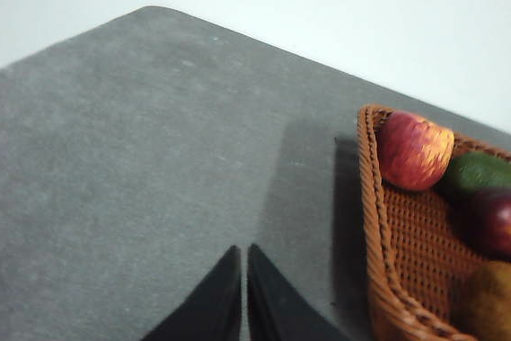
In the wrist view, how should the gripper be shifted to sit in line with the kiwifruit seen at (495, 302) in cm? 15.3 cm right, 10.0 cm down.
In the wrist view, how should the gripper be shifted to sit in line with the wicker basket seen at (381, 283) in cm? 7.1 cm right, 6.6 cm down.
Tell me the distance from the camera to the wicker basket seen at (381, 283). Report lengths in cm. 21.5 cm.
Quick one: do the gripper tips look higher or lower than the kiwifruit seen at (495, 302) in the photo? Higher.
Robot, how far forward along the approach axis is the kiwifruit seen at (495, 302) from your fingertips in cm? 10.0 cm.
